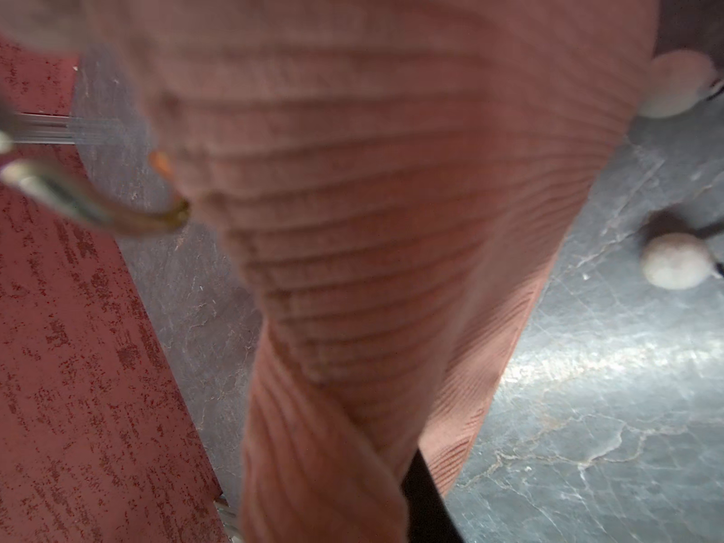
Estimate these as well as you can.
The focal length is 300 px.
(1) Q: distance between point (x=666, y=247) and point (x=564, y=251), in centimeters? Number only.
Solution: 4
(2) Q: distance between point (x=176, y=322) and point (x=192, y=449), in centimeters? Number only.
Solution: 28
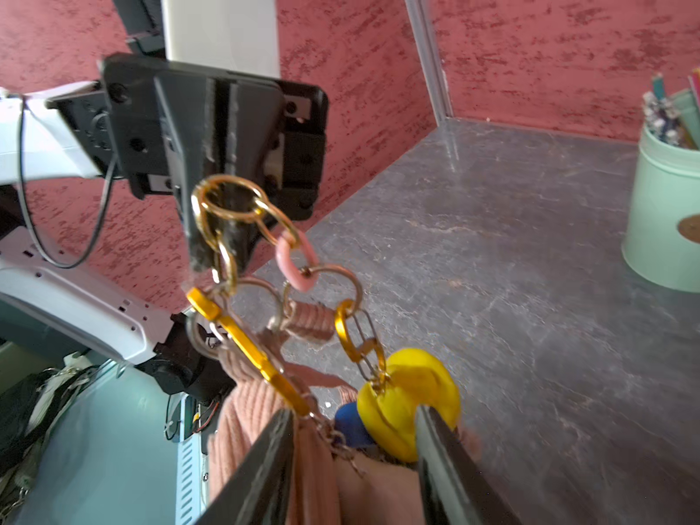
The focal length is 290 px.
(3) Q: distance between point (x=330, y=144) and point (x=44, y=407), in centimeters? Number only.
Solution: 84
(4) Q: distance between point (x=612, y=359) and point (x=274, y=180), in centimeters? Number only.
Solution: 36
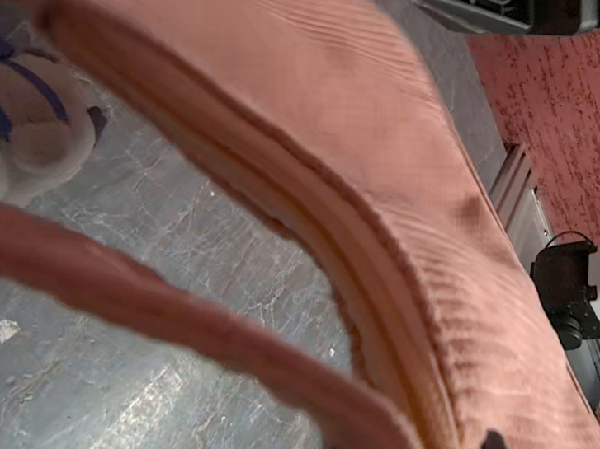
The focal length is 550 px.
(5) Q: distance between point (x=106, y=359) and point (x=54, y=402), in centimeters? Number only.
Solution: 3
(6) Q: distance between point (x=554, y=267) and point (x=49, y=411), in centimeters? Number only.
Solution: 41
